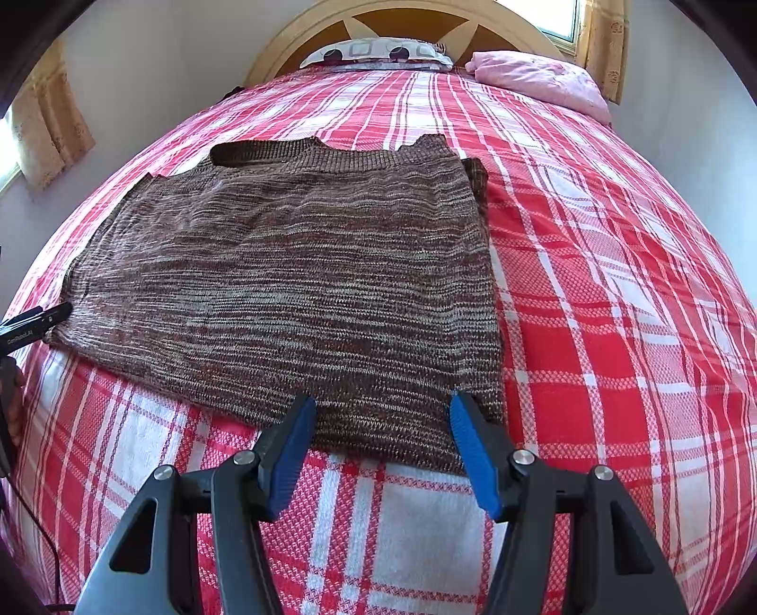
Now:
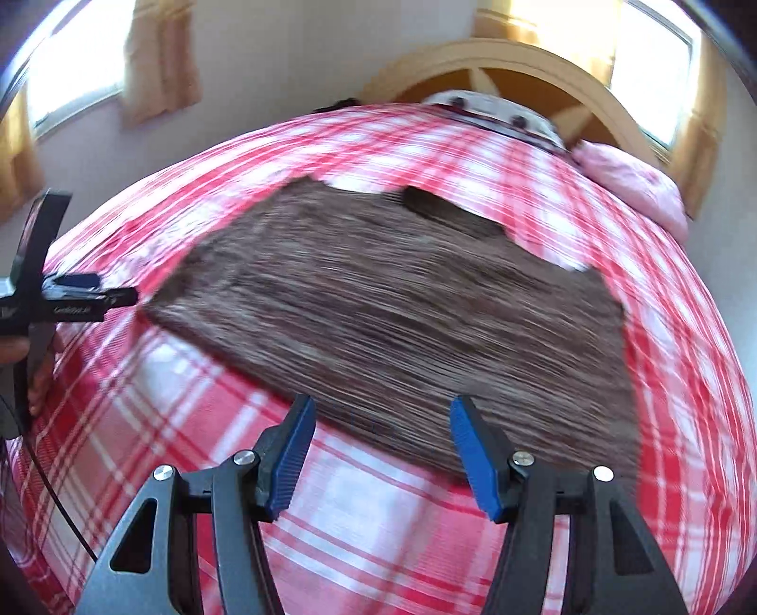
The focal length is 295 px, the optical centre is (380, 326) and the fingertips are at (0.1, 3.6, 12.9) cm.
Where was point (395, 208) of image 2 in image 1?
[207, 170]
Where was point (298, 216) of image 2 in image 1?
[131, 214]
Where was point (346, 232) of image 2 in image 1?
[162, 210]
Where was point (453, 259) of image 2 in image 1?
[238, 190]
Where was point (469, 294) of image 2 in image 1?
[247, 214]
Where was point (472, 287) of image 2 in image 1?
[255, 206]
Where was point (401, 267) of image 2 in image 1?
[187, 218]
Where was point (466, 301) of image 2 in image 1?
[241, 222]
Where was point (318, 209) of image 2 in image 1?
[146, 202]
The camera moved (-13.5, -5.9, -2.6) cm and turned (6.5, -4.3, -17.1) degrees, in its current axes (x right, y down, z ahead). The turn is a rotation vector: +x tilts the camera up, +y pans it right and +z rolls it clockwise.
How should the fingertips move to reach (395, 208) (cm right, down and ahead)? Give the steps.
Match in image 1: (207, 170)
Lens distortion: too large to triangulate
Depth by eye ≈ 31.4 cm
Right of the camera ≈ 1.6 cm
Down from the camera ≈ -13.3 cm
From the fingertips = (right, down, depth) - fingertips = (1.6, -13.3, 31.4) - (0.1, 3.6, 12.9) = (1.5, -16.9, 18.5) cm
Between the fingers? no
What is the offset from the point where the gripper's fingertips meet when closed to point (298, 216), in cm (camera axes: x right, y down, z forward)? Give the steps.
Match in image 1: (131, 214)
Lens distortion: too large to triangulate
Depth by eye ≈ 28.6 cm
Right of the camera ≈ -8.6 cm
Down from the camera ≈ -11.6 cm
From the fingertips = (right, down, depth) - fingertips = (-8.6, -11.6, 28.6) - (0.1, 3.6, 12.9) = (-8.7, -15.2, 15.7) cm
Between the fingers? no
